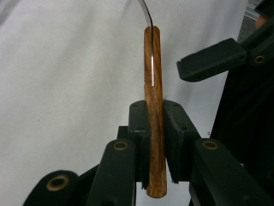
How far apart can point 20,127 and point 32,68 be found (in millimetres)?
53

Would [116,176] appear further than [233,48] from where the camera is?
No

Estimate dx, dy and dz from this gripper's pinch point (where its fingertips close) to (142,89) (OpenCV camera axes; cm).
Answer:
(-0.5, -2.0, 6.1)

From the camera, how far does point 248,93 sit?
24.7 cm

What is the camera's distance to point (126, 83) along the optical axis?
0.173 m

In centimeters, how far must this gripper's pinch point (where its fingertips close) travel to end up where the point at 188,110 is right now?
7.3

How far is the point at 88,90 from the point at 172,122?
0.356ft

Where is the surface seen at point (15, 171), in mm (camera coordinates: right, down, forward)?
(-95, 53, 144)

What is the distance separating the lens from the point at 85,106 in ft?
0.537

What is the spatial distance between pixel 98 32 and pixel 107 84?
55mm

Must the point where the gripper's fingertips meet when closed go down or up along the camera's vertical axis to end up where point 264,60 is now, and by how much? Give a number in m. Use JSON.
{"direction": "up", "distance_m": 0.034}

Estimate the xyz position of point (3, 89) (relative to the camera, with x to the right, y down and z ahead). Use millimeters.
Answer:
(-113, -11, 157)

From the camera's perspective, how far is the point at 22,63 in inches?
6.49

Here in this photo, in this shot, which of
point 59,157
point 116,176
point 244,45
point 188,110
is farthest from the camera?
point 188,110

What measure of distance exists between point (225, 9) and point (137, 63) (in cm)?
12.7

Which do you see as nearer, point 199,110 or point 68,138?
point 68,138

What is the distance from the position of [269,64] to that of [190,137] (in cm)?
9.1

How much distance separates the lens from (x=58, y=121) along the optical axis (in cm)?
15.7

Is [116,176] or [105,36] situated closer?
[116,176]

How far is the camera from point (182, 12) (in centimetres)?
20.2

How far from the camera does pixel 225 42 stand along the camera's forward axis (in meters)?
0.125

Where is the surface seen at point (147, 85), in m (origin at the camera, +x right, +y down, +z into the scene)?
(0.005, -0.009, 0.092)

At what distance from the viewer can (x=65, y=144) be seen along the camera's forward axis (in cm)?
15.4

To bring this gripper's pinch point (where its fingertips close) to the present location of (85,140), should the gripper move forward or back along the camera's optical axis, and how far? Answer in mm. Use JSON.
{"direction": "forward", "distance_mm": 43}

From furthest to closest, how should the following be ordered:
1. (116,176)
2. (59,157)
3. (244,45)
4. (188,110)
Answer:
(188,110) → (59,157) → (244,45) → (116,176)

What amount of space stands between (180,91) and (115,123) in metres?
0.070

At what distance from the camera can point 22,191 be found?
14.1 centimetres
